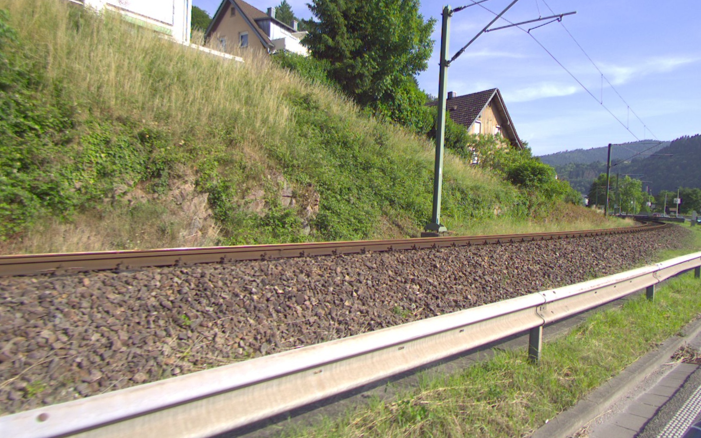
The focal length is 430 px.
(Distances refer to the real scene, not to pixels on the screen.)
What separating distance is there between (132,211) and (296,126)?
5.97 m

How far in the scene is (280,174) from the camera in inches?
470

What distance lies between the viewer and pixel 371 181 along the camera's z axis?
52.8 ft

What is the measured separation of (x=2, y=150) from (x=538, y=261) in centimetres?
973

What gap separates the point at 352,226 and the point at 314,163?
7.28 feet

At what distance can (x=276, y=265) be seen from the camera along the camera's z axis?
195 inches

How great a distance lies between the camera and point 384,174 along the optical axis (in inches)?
708

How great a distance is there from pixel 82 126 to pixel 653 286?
10937 mm

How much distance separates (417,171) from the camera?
67.8 ft

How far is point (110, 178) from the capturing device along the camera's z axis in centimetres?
884

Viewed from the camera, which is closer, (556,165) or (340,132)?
(340,132)

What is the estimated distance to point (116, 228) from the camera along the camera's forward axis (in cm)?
851

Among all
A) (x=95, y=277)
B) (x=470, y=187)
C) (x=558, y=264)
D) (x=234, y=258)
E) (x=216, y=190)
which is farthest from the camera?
(x=470, y=187)

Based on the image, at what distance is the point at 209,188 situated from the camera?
34.2 feet

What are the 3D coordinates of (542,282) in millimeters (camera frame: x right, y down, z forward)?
(3290, 1048, 7326)

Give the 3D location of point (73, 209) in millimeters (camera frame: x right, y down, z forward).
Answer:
(-5211, -175, 8222)

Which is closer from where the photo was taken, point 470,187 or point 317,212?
point 317,212

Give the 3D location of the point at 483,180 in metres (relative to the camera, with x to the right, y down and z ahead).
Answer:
(7.95, -2.21, 25.61)

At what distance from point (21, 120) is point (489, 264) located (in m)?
8.60

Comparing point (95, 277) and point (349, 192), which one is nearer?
point (95, 277)

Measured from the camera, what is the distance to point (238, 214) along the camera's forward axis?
35.5 feet

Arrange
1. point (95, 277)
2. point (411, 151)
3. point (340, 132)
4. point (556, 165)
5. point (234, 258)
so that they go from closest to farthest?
point (95, 277), point (234, 258), point (340, 132), point (411, 151), point (556, 165)

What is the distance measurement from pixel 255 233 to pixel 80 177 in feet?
12.6
